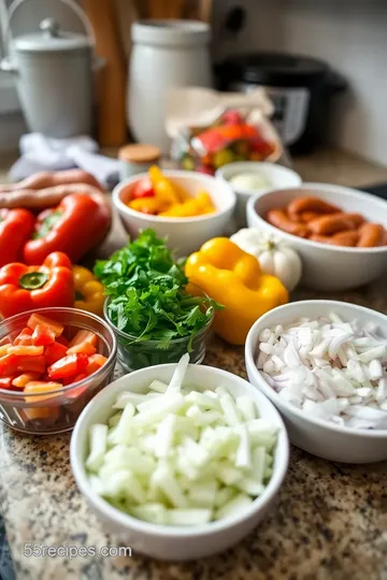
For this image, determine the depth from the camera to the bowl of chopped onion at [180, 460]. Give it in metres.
About 0.611 metres
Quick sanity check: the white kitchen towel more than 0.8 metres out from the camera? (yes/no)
Yes
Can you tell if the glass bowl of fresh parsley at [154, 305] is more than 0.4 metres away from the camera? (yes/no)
Yes
